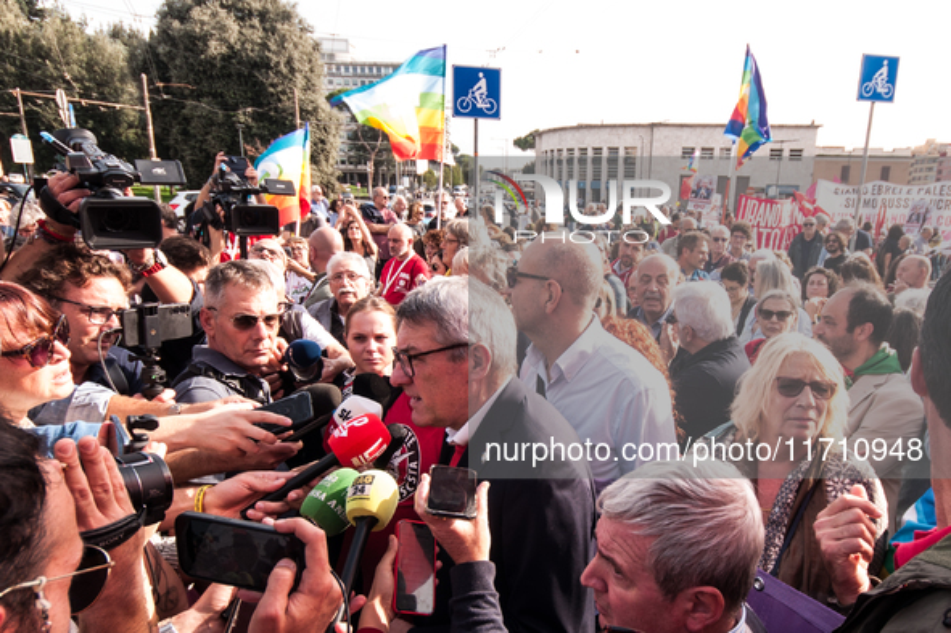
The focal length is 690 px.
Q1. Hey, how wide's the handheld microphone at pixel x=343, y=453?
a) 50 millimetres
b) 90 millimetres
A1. a

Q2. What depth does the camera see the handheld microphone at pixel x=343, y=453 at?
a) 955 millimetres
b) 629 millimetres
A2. a

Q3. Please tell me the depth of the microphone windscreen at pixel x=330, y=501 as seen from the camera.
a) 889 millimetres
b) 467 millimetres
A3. a

